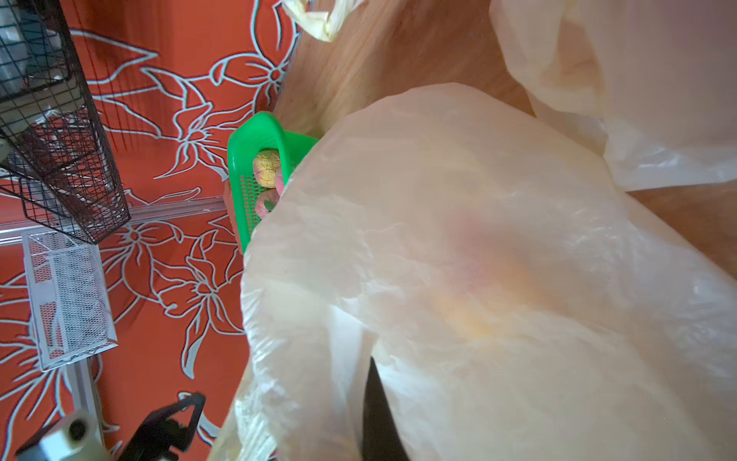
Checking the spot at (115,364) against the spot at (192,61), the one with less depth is the spot at (192,61).
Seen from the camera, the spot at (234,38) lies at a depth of 0.409 m.
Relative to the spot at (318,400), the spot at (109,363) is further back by 0.533 m.
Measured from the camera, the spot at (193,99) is 0.481 m away.
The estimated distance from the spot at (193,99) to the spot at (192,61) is 0.081 m.
